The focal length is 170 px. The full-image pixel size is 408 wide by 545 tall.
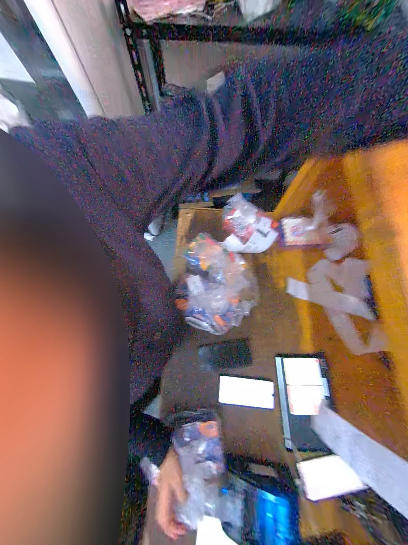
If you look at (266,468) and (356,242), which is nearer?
(266,468)

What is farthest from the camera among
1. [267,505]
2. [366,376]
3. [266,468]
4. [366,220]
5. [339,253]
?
[339,253]

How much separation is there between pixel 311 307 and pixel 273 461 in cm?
43.3

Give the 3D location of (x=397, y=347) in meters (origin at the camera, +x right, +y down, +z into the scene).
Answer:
(0.569, 0.220, 0.511)

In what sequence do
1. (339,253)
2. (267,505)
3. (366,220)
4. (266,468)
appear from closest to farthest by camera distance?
(267,505) → (266,468) → (366,220) → (339,253)

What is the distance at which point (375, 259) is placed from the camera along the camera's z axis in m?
0.575

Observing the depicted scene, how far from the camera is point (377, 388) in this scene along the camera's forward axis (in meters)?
0.480

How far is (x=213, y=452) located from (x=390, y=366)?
0.543m

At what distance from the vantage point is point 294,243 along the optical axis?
0.615 meters

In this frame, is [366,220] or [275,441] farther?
[366,220]

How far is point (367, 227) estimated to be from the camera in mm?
569

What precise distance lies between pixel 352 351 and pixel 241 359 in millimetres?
359

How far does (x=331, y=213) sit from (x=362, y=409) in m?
0.584

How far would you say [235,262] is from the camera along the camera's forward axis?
0.553 metres

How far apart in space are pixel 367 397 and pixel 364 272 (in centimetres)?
37.4

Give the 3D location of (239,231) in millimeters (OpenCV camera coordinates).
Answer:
(130, -147, 626)

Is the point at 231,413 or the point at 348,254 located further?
the point at 348,254

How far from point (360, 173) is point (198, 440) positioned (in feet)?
2.787

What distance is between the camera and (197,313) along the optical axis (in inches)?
20.02

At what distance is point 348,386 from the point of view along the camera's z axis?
1.678 feet

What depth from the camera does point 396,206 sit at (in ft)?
1.682

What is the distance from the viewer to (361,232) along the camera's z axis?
58.1cm

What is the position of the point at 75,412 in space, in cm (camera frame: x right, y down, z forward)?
(-7.6, 8.2, 10.2)
